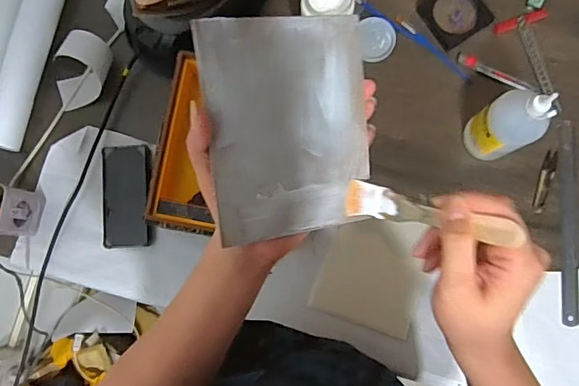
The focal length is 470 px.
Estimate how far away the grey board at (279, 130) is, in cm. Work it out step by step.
Edges: (276, 17), (276, 239)
Real size across the line of sight ~ 17.2 cm
Apparent size = 239 - 17 = 222 px
Depth = focal length * real size / apparent size = 470 * 17.2 / 222 = 36.4 cm
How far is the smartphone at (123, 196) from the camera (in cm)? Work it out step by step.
Edges: (125, 145), (127, 248)
Real size across the line of sight ~ 16.9 cm
Apparent size = sqrt((127 - 125)**2 + (248 - 145)**2) = 103 px
Depth = focal length * real size / apparent size = 470 * 16.9 / 103 = 77.1 cm
